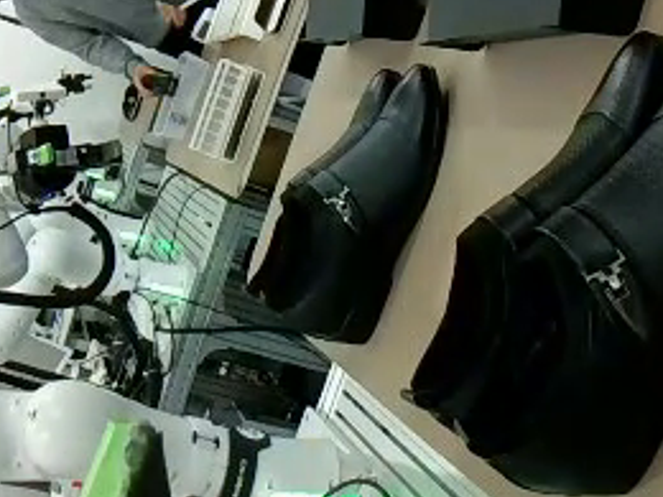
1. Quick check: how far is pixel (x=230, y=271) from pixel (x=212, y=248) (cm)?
7.0 centimeters
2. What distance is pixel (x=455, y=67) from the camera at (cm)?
85.6 centimeters
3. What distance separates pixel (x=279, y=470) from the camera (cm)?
108.6 centimeters
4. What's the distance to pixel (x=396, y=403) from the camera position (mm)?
767 millimeters
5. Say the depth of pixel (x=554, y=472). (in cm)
46.7 centimeters
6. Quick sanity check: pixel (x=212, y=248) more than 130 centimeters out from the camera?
Yep
